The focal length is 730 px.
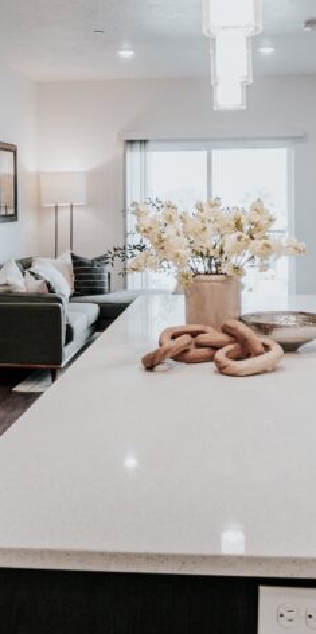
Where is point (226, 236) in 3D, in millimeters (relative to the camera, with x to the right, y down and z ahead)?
(212, -252, 2238)

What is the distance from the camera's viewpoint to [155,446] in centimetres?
144

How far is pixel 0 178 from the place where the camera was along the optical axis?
6498 mm

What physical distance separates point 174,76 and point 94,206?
65.6 inches

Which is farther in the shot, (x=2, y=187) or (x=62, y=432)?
(x=2, y=187)

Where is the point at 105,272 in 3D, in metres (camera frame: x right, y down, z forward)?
(-0.54, -0.47, 7.51)

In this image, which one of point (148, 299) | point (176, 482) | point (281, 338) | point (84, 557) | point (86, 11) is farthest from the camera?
point (86, 11)

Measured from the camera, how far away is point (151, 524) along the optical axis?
1.11 meters

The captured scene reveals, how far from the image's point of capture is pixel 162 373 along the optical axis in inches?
79.7

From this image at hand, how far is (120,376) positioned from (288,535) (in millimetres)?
989

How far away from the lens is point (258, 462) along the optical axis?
4.45 feet

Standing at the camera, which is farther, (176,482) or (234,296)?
(234,296)

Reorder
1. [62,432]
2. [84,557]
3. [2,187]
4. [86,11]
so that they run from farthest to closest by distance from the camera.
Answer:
1. [2,187]
2. [86,11]
3. [62,432]
4. [84,557]

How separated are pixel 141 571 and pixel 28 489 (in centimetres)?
28

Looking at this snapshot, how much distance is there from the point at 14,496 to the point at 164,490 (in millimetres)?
242

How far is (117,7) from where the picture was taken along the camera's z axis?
4.62m

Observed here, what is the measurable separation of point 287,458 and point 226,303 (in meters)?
0.97

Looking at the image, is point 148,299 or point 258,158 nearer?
point 148,299

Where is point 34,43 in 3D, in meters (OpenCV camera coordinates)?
(-1.02, -2.24, 5.74)

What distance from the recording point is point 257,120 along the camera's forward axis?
24.7 ft

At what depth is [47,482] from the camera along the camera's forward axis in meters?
1.28

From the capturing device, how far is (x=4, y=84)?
6.54 meters

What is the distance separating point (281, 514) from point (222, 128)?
6873 millimetres
